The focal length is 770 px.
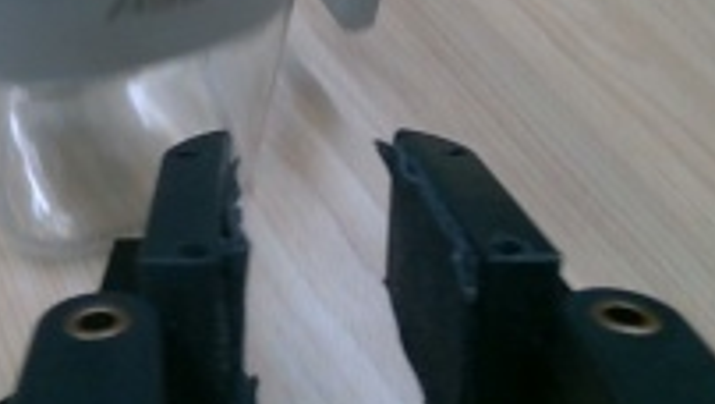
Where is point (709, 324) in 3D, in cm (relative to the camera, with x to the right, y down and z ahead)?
(9.0, 3.1, 21.8)

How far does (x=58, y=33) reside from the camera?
0.369 feet

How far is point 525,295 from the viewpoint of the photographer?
0.08 m

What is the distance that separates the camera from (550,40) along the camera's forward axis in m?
0.26

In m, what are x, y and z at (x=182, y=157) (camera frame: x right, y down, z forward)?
(-0.022, -0.005, 0.094)

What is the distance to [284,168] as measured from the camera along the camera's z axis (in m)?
0.21

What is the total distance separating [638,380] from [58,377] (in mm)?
48

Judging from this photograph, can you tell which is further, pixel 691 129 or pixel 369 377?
pixel 691 129

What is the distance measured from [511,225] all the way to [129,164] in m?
0.14

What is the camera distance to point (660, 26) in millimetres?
277

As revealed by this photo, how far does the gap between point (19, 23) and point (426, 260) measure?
0.07m

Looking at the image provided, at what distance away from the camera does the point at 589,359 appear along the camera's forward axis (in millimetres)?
71

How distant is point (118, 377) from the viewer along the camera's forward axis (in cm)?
6.3

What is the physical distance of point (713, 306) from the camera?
0.22m

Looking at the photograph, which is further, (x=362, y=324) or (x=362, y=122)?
(x=362, y=122)

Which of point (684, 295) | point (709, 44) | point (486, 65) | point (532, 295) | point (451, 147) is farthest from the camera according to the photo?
point (709, 44)

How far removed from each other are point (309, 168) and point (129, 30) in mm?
99

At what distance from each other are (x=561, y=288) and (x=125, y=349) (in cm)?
4.2

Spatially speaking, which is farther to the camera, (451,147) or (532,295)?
(451,147)

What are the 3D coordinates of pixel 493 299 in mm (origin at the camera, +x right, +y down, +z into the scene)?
(13, 9, 79)

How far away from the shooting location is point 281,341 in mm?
185

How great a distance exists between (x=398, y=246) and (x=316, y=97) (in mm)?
130

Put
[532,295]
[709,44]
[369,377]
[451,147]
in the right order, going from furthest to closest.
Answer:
[709,44] > [369,377] > [451,147] > [532,295]
